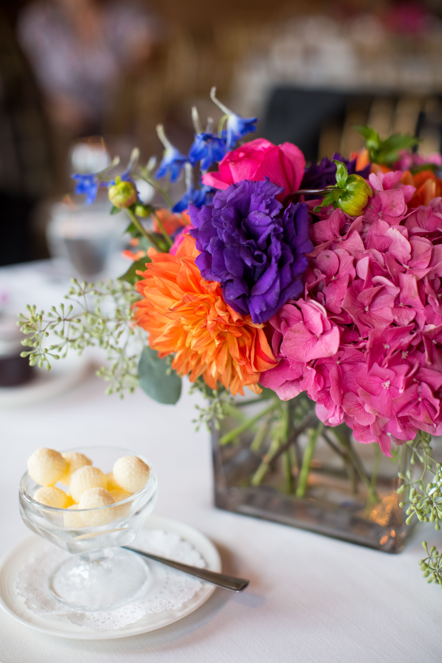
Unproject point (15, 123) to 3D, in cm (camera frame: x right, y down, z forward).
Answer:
(-109, -110, 296)

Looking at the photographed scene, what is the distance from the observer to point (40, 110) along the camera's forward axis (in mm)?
3359

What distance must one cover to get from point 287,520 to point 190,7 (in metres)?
4.62

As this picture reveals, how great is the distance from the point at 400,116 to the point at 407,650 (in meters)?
1.39

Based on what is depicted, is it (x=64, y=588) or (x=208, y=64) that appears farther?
(x=208, y=64)

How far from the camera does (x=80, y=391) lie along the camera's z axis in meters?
0.69

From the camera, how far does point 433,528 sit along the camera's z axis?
0.47 meters

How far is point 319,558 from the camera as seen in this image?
0.44 meters

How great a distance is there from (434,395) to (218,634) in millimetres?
210

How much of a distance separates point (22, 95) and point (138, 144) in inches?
27.9

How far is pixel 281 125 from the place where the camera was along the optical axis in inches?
83.8

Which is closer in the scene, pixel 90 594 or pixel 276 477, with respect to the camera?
pixel 90 594

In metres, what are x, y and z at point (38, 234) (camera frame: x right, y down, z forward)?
(-0.70, -0.37, 2.14)

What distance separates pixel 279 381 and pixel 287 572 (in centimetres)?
17

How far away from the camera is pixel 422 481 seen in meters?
0.35

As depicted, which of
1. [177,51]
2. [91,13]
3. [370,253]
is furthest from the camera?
[177,51]

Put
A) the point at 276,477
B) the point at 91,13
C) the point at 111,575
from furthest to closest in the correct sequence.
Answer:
the point at 91,13
the point at 276,477
the point at 111,575

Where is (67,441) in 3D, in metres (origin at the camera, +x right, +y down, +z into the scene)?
(-0.16, 0.12, 0.59)

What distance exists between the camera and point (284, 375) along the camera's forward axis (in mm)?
363

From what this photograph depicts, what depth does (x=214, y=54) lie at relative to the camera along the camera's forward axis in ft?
12.7

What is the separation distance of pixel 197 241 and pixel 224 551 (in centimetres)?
26

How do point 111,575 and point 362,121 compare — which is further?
point 362,121

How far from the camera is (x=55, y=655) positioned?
35 centimetres
